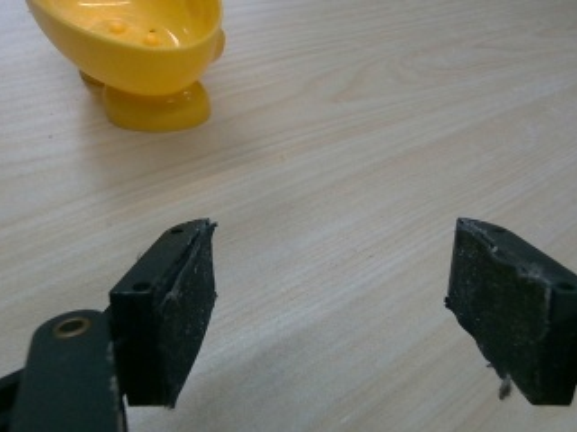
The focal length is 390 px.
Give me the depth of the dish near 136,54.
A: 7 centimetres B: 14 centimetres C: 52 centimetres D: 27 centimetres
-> B
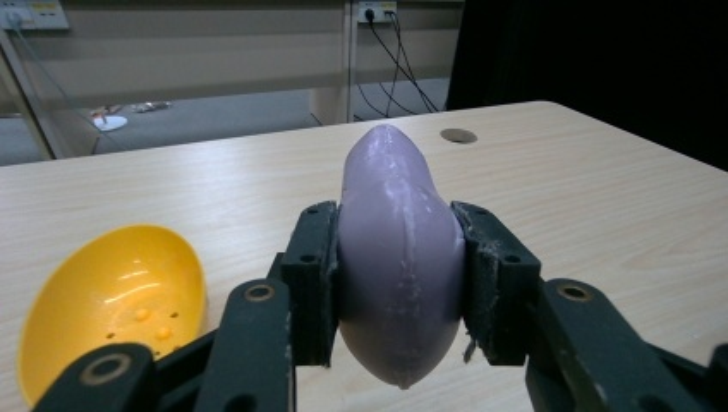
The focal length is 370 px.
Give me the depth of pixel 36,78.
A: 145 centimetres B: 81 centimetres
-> A
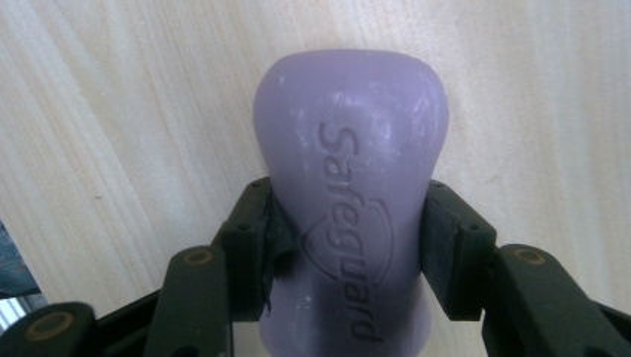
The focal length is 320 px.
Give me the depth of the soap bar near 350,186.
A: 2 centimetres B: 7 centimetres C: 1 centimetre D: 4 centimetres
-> B
